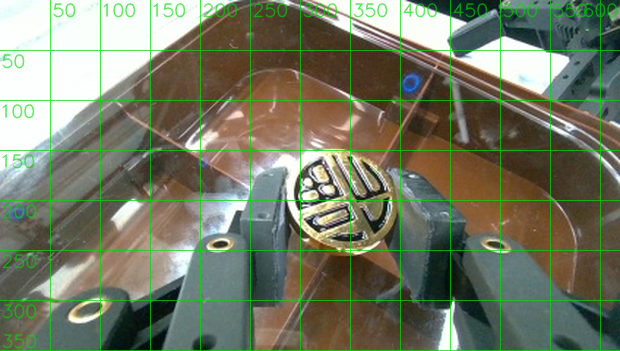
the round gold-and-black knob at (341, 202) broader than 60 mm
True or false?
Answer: false
